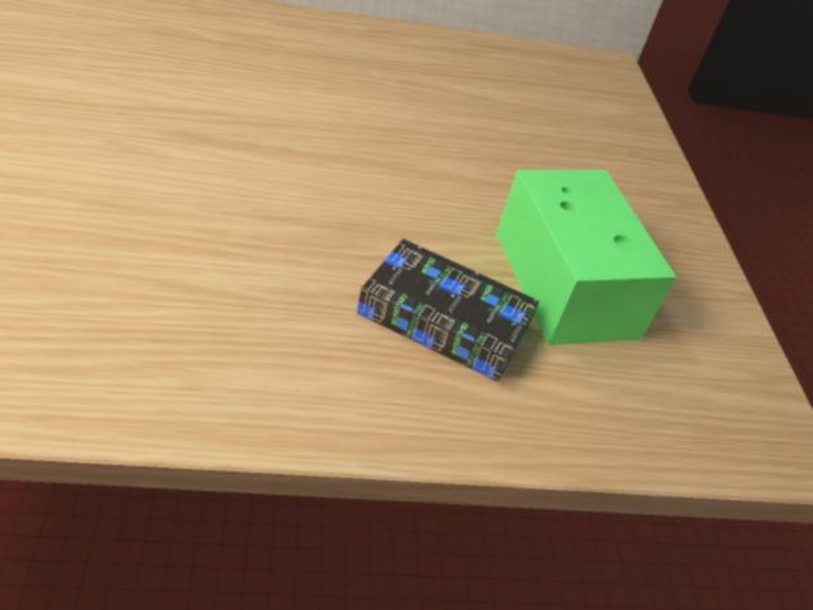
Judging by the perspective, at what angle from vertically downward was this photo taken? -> About 46 degrees
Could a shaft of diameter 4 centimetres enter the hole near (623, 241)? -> Nope
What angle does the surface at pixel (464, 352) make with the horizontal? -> About 90 degrees
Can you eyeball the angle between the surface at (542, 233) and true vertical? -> About 1 degree
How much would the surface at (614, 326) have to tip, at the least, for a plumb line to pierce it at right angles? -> About 90 degrees
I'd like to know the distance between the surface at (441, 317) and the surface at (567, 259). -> About 11 centimetres
